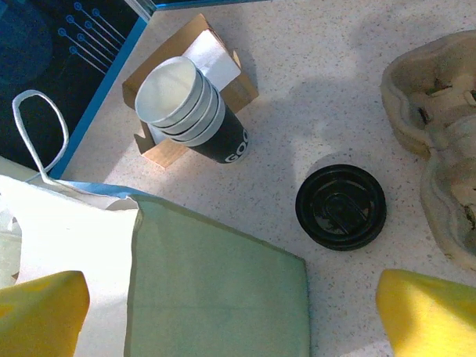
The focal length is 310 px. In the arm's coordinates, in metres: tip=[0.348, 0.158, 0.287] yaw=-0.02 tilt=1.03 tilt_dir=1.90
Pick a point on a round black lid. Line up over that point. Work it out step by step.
Round black lid: at (340, 200)
Going straight down, the gripper lands at: (365, 316)
Offset right in the image ≈ 0.001 m
Offset up in the image ≈ 0.115 m
Image right, in the arm's axes = (cos(yaw), sin(yaw)) = (cos(-0.02), sin(-0.02)) = (1.000, -0.020)
Image up, in the arm's axes = (-sin(yaw), cos(yaw)) = (0.020, 1.000)
Move = offset right · image right + offset up · image up = 0.001 · (1.000, -0.020) + 0.115 · (0.020, 1.000) = (0.003, 0.115) m
New position = tip + move = (0.348, 0.158) + (0.003, 0.115) = (0.351, 0.273) m
Length of the move = √(0.003² + 0.115²) = 0.115 m
Lined up before moving (within 0.02 m)? 0.115 ≥ 0.02, so no
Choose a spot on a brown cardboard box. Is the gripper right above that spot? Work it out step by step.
Brown cardboard box: at (239, 91)
Going straight down, the gripper lands at: (365, 316)
Offset right in the image ≈ -0.114 m
Offset up in the image ≈ 0.317 m
Image right, in the arm's axes = (cos(yaw), sin(yaw)) = (cos(-0.02), sin(-0.02)) = (1.000, -0.020)
Image up, in the arm's axes = (-sin(yaw), cos(yaw)) = (0.020, 1.000)
Move = offset right · image right + offset up · image up = -0.114 · (1.000, -0.020) + 0.317 · (0.020, 1.000) = (-0.108, 0.319) m
New position = tip + move = (0.348, 0.158) + (-0.108, 0.319) = (0.240, 0.477) m
Length of the move = √((-0.108)² + 0.319²) = 0.337 m
Lined up (within 0.02 m)? 0.337 ≥ 0.02, so no
